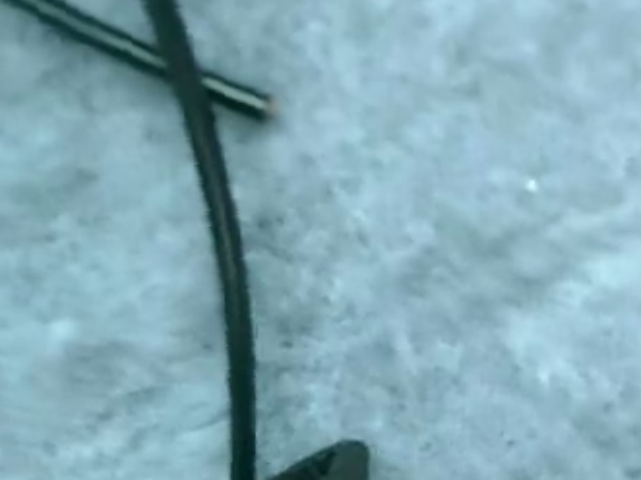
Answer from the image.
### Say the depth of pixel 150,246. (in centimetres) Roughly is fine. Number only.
13

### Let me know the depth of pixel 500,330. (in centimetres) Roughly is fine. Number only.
12

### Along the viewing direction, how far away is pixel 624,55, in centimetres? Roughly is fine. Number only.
12

